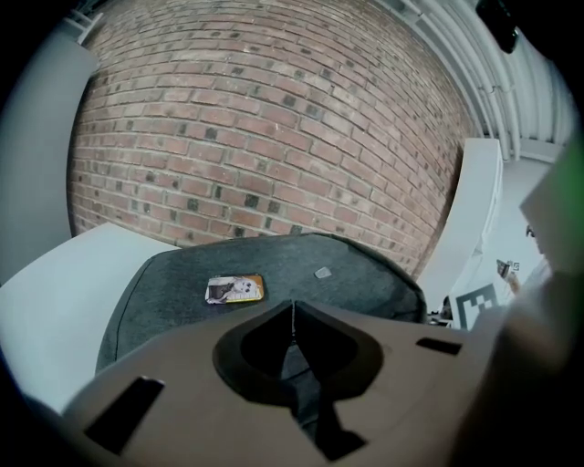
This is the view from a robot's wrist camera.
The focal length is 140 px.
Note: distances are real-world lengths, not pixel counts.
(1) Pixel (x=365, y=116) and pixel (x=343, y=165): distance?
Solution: 8.8 inches
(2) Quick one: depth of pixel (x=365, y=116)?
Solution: 15.2 inches
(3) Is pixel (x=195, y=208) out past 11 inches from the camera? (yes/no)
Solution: yes
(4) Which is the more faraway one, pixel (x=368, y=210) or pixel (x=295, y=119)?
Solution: pixel (x=368, y=210)
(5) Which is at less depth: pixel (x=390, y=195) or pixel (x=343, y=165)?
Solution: pixel (x=343, y=165)
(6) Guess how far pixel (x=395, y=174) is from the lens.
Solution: 19.4 inches
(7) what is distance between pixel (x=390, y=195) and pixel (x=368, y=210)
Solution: 5.4 inches
